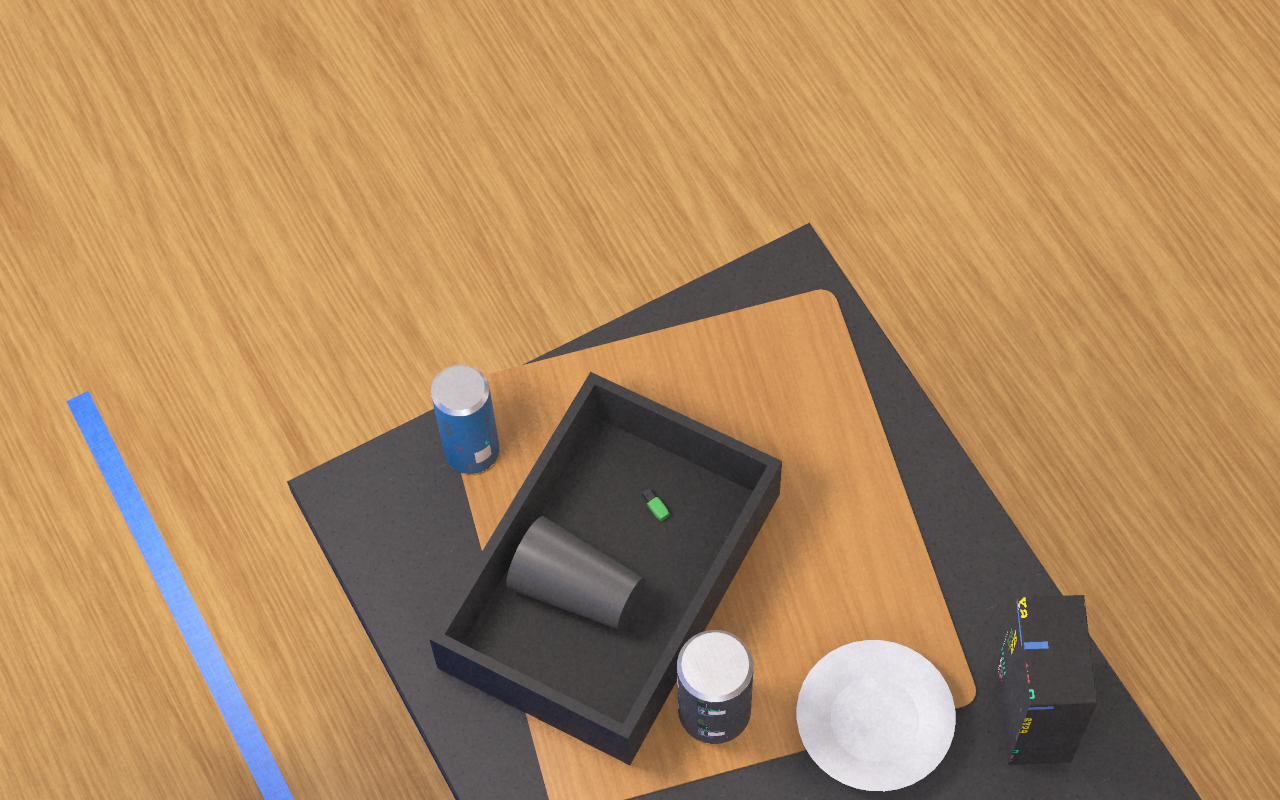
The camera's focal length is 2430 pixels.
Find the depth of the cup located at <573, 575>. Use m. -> 2.19 m
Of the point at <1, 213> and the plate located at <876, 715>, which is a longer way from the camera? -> the point at <1, 213>
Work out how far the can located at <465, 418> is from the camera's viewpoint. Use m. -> 2.20 m
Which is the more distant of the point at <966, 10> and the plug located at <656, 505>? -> the point at <966, 10>
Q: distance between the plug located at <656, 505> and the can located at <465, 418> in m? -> 0.21 m
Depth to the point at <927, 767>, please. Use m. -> 2.16 m
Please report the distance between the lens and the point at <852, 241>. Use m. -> 3.20 m
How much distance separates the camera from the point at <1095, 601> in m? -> 2.97 m
